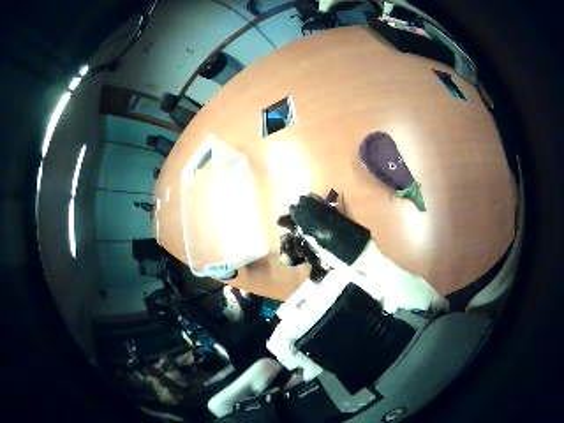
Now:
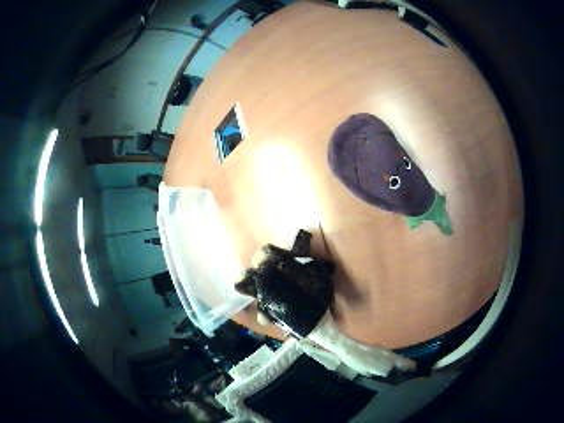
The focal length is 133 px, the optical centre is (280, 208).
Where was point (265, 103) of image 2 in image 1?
[316, 104]
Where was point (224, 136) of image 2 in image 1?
[268, 118]
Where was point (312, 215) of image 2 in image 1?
[336, 185]
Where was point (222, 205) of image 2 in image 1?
[256, 170]
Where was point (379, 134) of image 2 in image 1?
[389, 143]
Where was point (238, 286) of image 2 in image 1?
[283, 218]
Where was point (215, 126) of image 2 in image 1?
[262, 107]
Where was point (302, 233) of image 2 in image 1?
[332, 191]
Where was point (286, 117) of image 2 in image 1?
[331, 119]
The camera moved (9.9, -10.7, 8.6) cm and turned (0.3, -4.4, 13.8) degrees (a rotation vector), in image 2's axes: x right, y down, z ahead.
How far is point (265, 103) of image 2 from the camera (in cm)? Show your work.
Same point in image 1: (316, 104)
Lens distortion: too large to triangulate
Depth by eye ≈ 27.1 cm
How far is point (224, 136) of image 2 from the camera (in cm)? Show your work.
Same point in image 1: (268, 118)
Lens distortion: too large to triangulate
Depth by eye ≈ 39.0 cm
